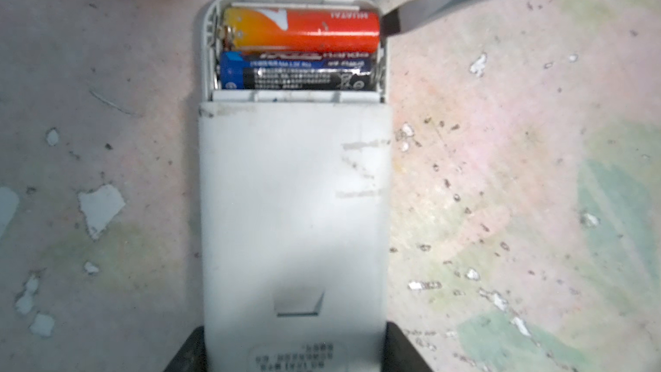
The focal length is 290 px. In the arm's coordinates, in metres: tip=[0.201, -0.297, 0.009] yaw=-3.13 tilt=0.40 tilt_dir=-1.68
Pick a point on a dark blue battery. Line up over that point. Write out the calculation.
Dark blue battery: at (248, 70)
Spot straight below the gripper: (290, 337)
Offset right in the picture ~ -0.011 m
Offset up in the picture ~ 0.075 m
Picture right, in the arm's axes = (cos(yaw), sin(yaw)) = (cos(-3.13), sin(-3.13)) = (-1.000, -0.012)
Picture up, in the arm's axes = (-sin(yaw), cos(yaw)) = (0.012, -1.000)
Move = offset right * picture right + offset up * picture up = -0.011 * (-1.000, -0.012) + 0.075 * (0.012, -1.000) = (0.012, -0.075) m
Goal = tip + move = (0.201, -0.297) + (0.012, -0.075) = (0.213, -0.372) m
Length of the move = sqrt(0.012**2 + (-0.075)**2) = 0.076 m
Already lined up (within 0.02 m)? 0.076 >= 0.02, so no
